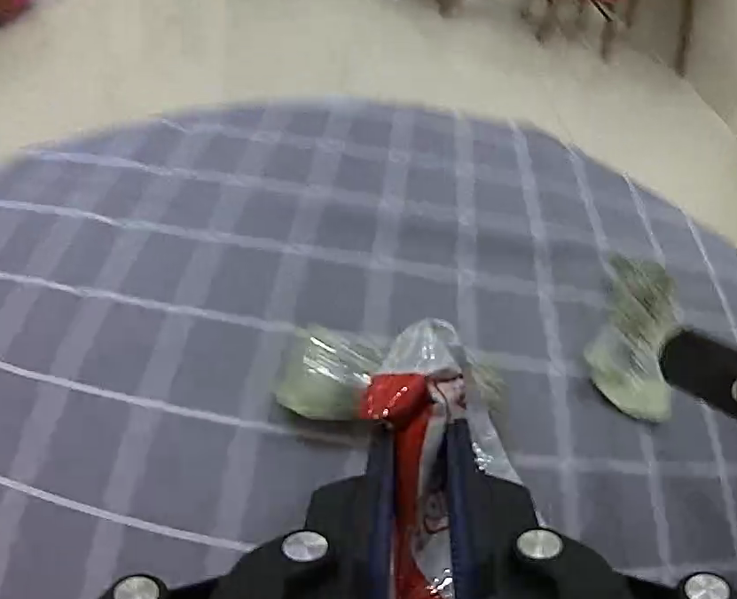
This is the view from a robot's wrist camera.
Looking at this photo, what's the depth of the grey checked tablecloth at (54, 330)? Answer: around 6.4 inches
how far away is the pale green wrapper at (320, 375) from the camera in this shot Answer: around 6.5 inches
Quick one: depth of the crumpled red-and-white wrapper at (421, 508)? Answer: around 4.5 inches
